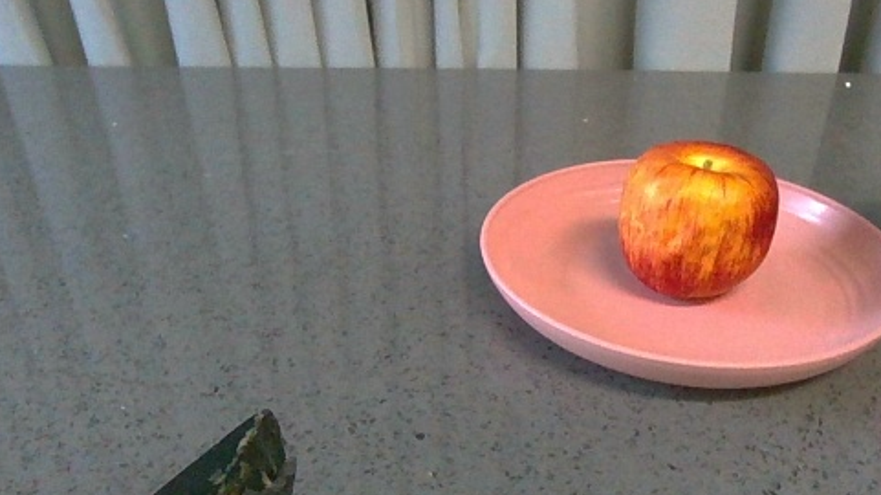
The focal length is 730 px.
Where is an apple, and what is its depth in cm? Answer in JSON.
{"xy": [698, 209], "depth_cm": 30.0}
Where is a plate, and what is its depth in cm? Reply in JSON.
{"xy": [828, 292], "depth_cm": 33.8}
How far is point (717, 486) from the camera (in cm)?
24.4
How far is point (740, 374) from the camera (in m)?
0.263
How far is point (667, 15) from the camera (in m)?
0.694
